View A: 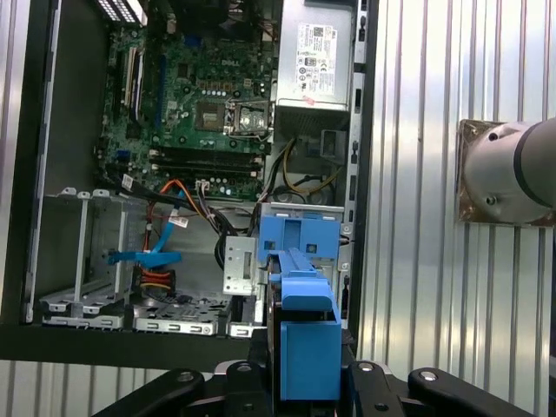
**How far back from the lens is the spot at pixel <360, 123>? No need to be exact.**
about 361 millimetres

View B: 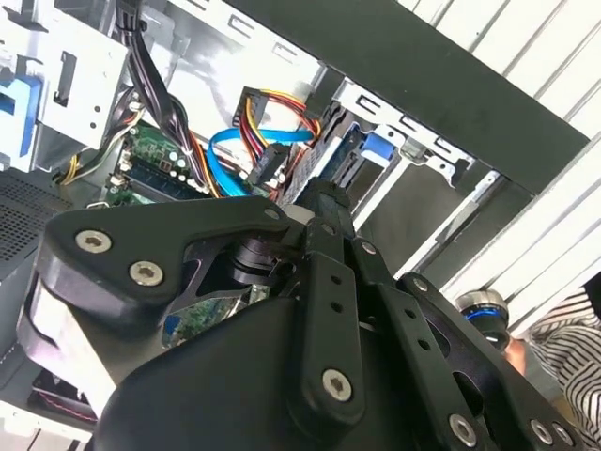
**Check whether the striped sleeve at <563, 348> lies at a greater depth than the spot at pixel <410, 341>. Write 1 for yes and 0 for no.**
1

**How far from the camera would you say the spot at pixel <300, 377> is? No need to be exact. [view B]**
about 62 millimetres

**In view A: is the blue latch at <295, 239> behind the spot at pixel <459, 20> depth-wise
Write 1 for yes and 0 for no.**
0

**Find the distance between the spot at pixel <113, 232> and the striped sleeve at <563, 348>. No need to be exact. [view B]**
about 889 millimetres

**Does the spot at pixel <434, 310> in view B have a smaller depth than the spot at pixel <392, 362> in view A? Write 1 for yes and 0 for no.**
1

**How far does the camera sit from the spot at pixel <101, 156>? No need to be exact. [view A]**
about 497 millimetres

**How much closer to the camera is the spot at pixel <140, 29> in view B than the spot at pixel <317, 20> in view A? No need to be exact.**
170 millimetres

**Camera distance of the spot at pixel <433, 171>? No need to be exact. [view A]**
about 536 millimetres

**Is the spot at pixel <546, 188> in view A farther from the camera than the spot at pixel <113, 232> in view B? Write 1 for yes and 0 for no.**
1

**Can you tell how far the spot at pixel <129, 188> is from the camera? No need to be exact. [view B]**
about 374 millimetres

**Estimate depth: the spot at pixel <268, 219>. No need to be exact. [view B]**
about 112 millimetres

